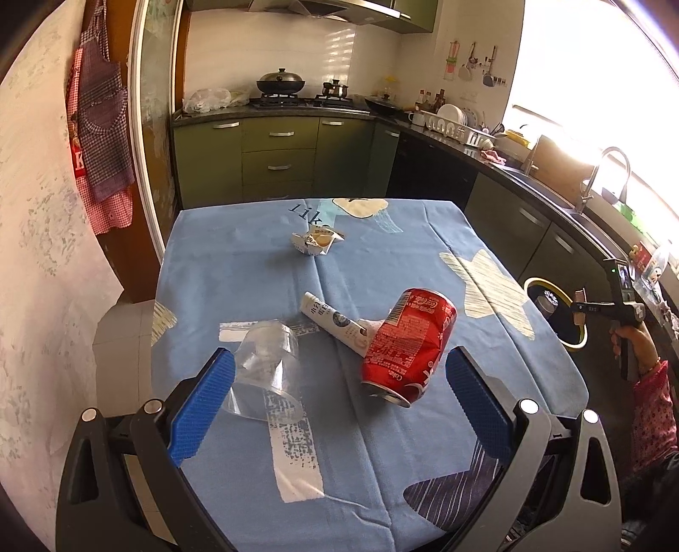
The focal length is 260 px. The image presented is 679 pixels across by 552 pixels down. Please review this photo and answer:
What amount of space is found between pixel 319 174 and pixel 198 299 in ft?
4.88

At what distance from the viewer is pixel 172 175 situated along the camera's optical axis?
3.891ft

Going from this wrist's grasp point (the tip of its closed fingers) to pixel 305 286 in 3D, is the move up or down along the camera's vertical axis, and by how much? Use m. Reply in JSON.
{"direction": "up", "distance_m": 0.026}

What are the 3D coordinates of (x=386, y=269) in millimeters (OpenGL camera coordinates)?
(78, 16, -402)

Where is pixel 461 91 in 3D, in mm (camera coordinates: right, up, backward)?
(866, 1315, -1312)

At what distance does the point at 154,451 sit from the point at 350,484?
0.20m

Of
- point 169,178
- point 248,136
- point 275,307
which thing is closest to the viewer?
point 275,307

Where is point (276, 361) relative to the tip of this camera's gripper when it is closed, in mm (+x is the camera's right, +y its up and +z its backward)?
(-50, -33, -76)

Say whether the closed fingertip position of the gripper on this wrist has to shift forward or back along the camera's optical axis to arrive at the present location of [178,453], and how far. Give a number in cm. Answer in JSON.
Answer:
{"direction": "back", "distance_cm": 7.5}

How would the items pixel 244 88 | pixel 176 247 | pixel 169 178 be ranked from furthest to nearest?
pixel 244 88
pixel 169 178
pixel 176 247

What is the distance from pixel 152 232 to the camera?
807 mm

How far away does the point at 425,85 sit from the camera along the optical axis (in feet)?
4.91

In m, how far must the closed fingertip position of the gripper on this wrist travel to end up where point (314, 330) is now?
0.17

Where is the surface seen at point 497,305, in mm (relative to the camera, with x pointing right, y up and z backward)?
(267, -43, -375)

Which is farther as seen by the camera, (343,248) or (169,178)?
(169,178)

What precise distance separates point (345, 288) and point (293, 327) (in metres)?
0.10

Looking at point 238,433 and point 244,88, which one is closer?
point 238,433

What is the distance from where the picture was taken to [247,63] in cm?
127.3

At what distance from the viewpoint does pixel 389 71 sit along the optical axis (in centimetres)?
167.1

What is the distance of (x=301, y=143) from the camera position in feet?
4.65

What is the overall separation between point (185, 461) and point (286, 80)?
68.24 inches

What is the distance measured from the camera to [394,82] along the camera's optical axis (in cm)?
172.2

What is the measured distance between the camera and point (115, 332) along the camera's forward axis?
0.93 m

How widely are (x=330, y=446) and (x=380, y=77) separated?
2404mm

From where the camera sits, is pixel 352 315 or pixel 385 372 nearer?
pixel 385 372

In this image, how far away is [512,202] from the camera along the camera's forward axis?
82.6 centimetres

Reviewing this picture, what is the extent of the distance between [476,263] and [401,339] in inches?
12.42
